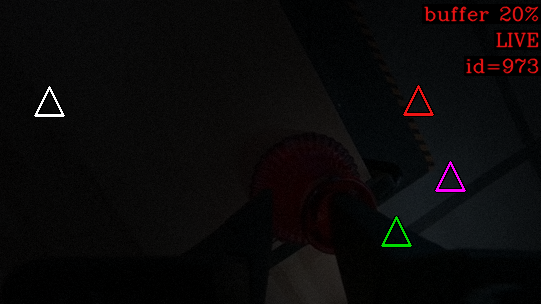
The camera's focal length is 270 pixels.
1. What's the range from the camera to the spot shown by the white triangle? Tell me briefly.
Maybe 0.20 m.
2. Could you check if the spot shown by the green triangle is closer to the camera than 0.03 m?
No
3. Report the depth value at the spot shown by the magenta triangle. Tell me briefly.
I'd say 1.42 m.
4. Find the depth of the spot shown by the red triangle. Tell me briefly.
I'd estimate 1.36 m.
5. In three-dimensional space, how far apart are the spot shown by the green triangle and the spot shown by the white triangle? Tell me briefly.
Roughly 0.24 m in a straight line.
